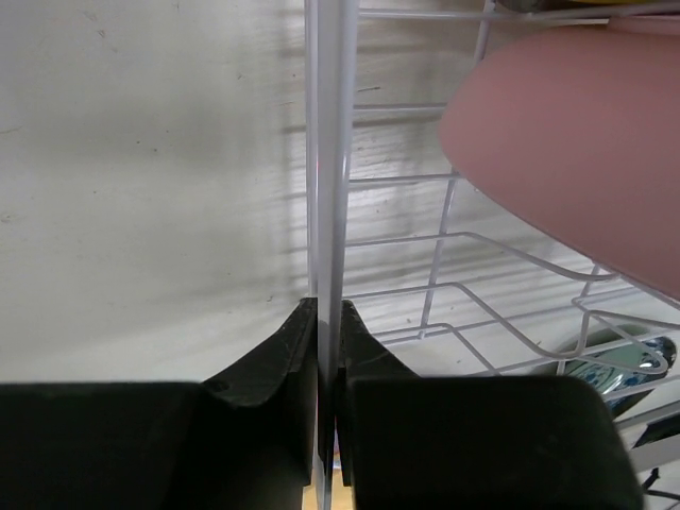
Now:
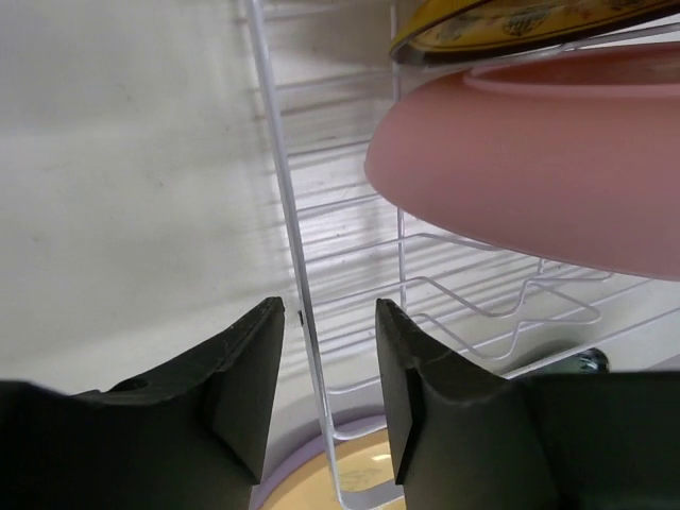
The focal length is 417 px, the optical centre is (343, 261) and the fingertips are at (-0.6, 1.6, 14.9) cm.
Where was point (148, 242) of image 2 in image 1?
[143, 223]
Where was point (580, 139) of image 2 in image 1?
out of view
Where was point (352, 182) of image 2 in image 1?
[394, 156]
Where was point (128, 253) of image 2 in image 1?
[121, 236]
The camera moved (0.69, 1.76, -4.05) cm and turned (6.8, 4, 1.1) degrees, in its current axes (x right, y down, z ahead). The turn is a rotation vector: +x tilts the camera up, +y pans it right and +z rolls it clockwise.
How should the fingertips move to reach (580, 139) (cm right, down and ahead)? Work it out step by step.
In image 1: out of view, so can't triangulate
Depth by eye ≈ 8.8 cm
Right of the camera = (x - centre x) * depth / focal length = (580 - 343) * 8.8 / 417 = 5.0 cm
Down from the camera = (y - centre y) * depth / focal length = (139 - 261) * 8.8 / 417 = -2.6 cm
From the fingertips = (right, down, depth) - fingertips = (5.0, -2.6, 8.8) - (-0.6, 1.6, 14.9) = (5.6, -4.2, -6.1) cm
Between the fingers? no
